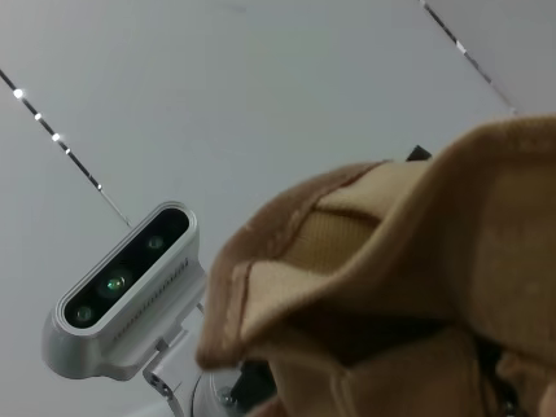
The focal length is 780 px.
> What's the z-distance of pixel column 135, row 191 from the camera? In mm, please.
Roughly 803 mm from the viewpoint.
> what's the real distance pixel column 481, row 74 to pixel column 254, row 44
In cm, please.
Best guess: 26.2 cm.
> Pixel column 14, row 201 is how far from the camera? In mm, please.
Its depth is about 775 mm.
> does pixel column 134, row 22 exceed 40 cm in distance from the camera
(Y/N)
Y
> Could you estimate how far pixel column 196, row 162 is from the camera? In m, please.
Roughly 0.821 m from the viewpoint.
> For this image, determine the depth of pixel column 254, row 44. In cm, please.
85.1 cm or so.
